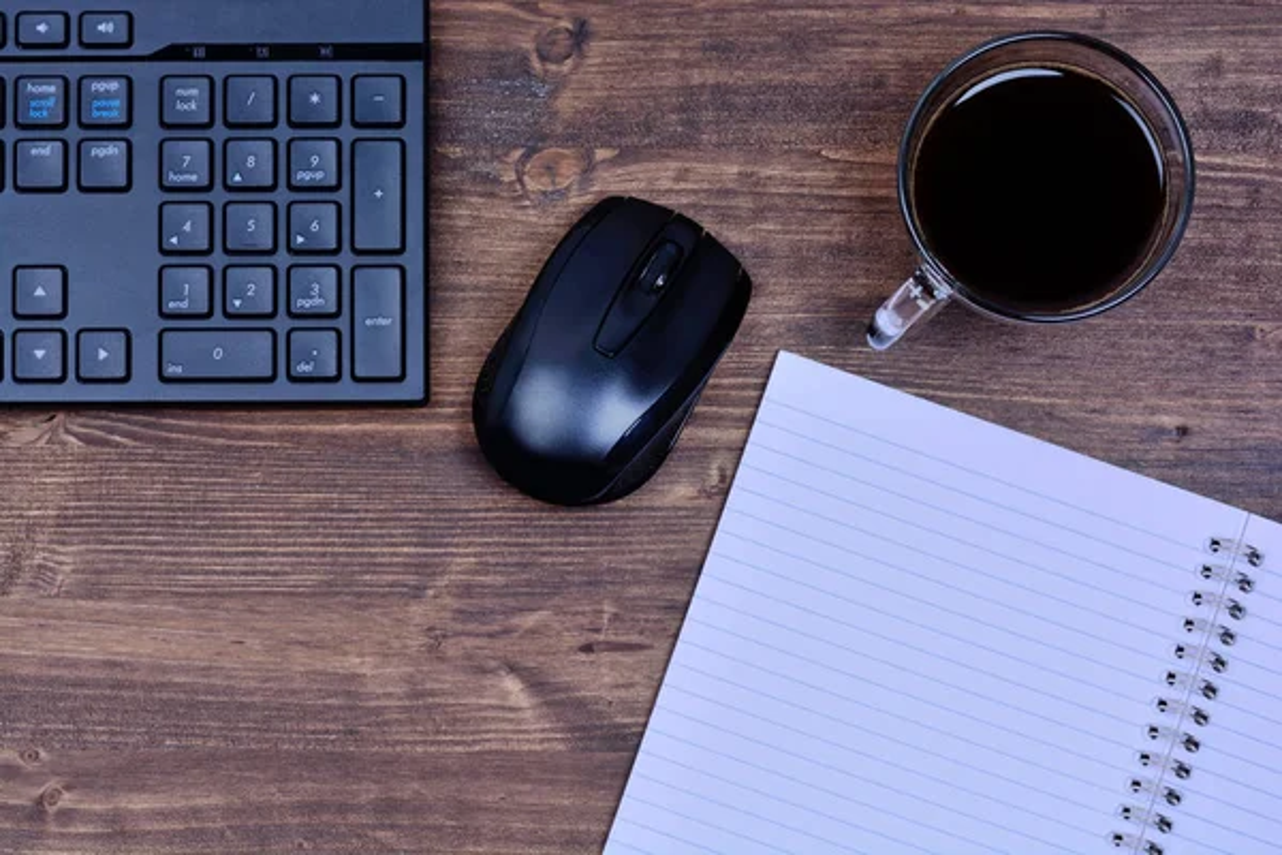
How distant is the enter key at (379, 323) from the spiral binding wire at (1186, 697)? (Unit: inches) Use a full sentence.
The vector from the spiral binding wire at (1186, 697) to the enter key at (379, 323) has a length of 11.2 inches.
Find out if the keyboard key at (219, 355) is farther than 14 inches from the camera
Yep
Find the depth of the spiral binding wire. (Unit: inches) Use a full sentence.
In camera coordinates, the spiral binding wire has a depth of 25.0 inches.
depth of the glass coffee mug
(Unit: inches) Use a full sentence.
In this image, the depth of the glass coffee mug is roughly 24.2 inches.
Estimate depth: the black computer mouse. (Unit: inches) Use a full sentence.
The z-distance from the camera to the black computer mouse is 23.7 inches.
I'd like to know the distance between the keyboard key at (219, 355) and the black computer mouse at (607, 353). (Unit: inches) Use a full sentence.
The keyboard key at (219, 355) and the black computer mouse at (607, 353) sit about 4.9 inches from each other.
From where this photo was taken, how far away is the spot at pixel (659, 340)? (Unit: inches) Use a full sentence.
Along the camera's viewing axis, the spot at pixel (659, 340) is 23.8 inches out.
What's the camera's distance to the enter key at (379, 323)? (Unit: inches) Use a full sentence.
Looking through the camera, the enter key at (379, 323) is about 24.4 inches away.
